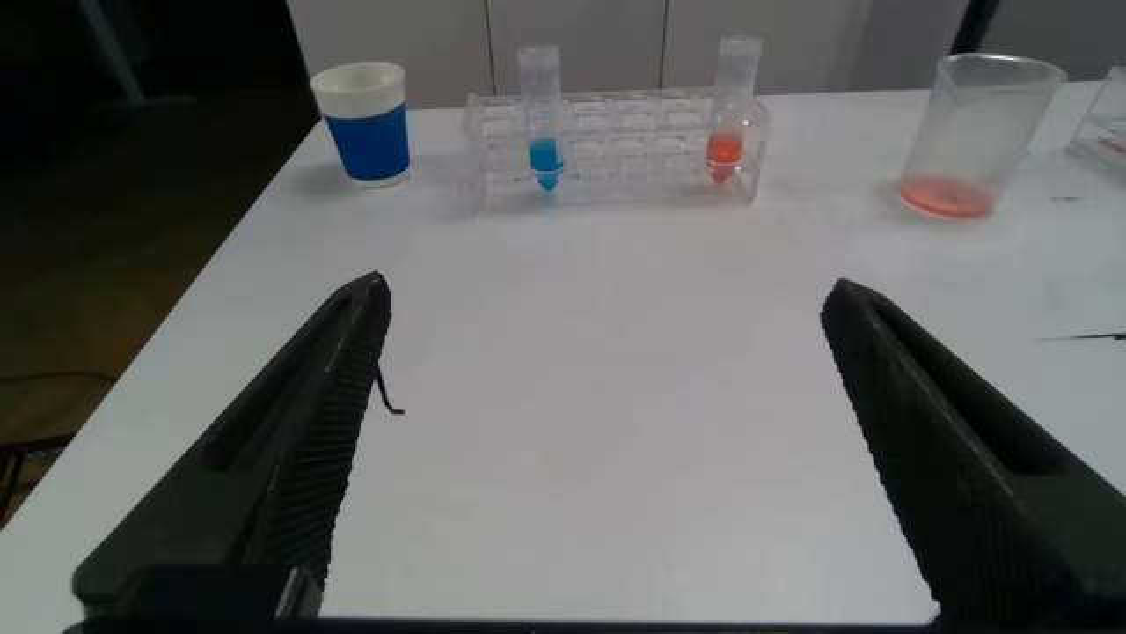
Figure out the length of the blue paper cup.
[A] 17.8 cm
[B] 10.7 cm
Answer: B
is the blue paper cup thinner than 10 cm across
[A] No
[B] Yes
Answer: B
